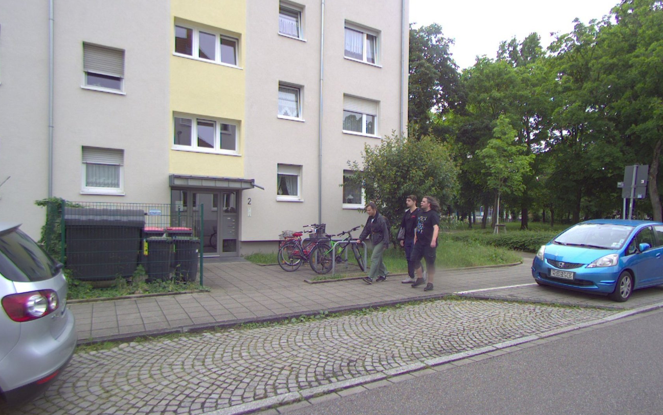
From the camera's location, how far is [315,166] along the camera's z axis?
14138mm

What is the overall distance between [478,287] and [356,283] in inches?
99.4

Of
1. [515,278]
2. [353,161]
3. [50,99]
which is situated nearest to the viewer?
[515,278]

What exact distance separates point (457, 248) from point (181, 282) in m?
7.82

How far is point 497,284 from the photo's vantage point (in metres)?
8.28

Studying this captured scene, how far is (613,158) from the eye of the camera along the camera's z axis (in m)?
22.7

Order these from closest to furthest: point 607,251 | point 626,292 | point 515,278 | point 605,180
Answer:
point 607,251
point 626,292
point 515,278
point 605,180

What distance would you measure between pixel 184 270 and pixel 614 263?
810cm

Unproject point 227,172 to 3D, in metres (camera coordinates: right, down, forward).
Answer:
(-3.36, -1.08, 12.49)

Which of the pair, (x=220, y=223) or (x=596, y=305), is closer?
(x=596, y=305)

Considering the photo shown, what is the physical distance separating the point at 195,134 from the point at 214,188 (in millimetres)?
3253

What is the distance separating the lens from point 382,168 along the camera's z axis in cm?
1131

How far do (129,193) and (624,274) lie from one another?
39.8 ft

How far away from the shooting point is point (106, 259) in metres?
6.68

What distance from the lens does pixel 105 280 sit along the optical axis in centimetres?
763

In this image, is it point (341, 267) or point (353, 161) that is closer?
point (341, 267)

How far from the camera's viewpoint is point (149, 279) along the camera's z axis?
6.91 metres

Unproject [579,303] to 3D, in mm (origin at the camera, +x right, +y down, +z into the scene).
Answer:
(4560, 1686, 7068)

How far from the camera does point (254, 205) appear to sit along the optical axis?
1294 cm

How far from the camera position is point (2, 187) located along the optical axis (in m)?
9.59

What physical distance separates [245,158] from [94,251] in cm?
675

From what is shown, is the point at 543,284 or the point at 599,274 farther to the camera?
the point at 543,284

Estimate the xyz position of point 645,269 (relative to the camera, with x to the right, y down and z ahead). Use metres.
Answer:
(6.52, 1.24, 8.01)
